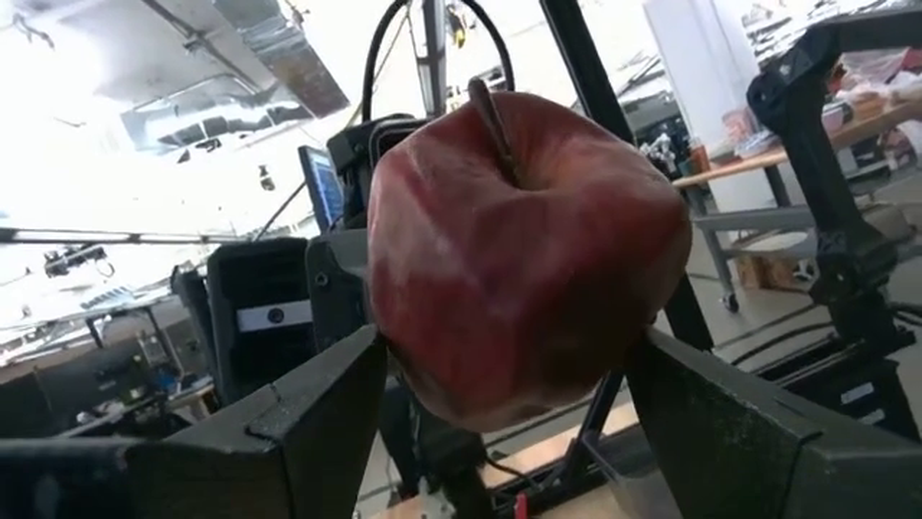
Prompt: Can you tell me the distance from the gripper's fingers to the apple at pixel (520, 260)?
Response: 0.035 meters

